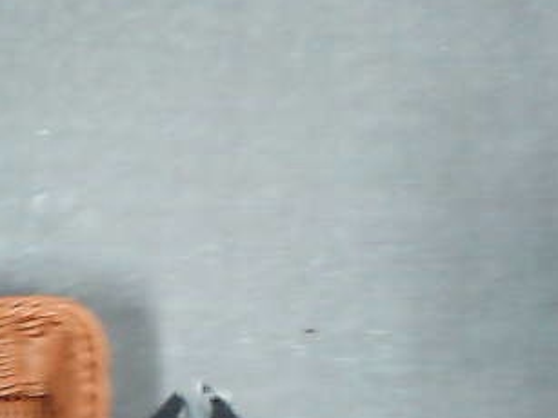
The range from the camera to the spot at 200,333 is 46.7 cm.
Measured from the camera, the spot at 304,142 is 54.2 cm away.
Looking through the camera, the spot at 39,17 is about 58.6 cm away.
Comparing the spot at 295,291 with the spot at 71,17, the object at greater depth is the spot at 71,17.
